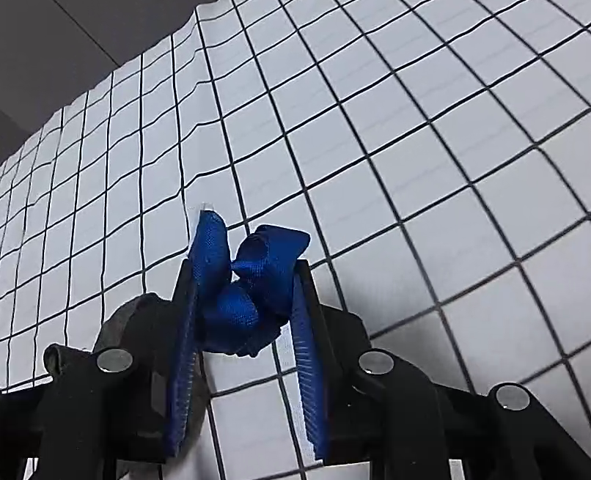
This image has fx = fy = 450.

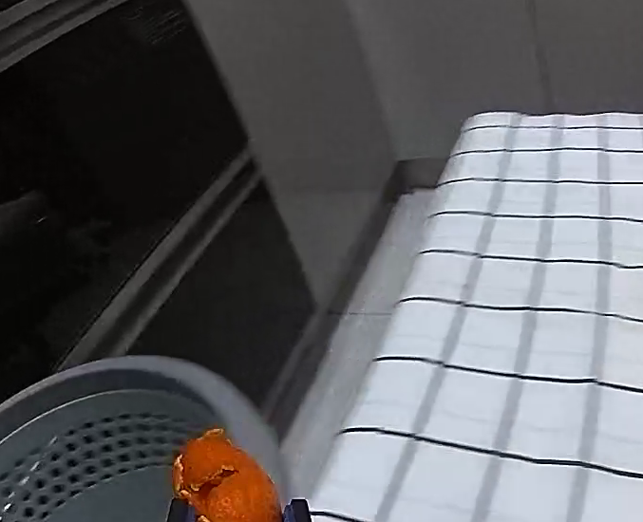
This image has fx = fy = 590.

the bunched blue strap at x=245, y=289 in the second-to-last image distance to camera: 11.7 cm.
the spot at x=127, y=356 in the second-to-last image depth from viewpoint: 7.7 cm.
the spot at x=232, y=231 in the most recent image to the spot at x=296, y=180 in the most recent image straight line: 19.1 cm.
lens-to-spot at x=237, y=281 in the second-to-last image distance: 12.0 cm.
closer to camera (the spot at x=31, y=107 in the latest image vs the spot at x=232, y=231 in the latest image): The spot at x=31, y=107 in the latest image.
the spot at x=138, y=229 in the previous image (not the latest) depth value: 29.7 cm.
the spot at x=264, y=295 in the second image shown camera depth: 79.2 cm.
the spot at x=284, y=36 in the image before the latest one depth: 32.2 cm.
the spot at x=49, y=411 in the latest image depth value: 34.1 cm.
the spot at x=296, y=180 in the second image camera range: 88.1 cm.
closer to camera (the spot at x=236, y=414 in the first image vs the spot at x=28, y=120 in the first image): The spot at x=236, y=414 in the first image.
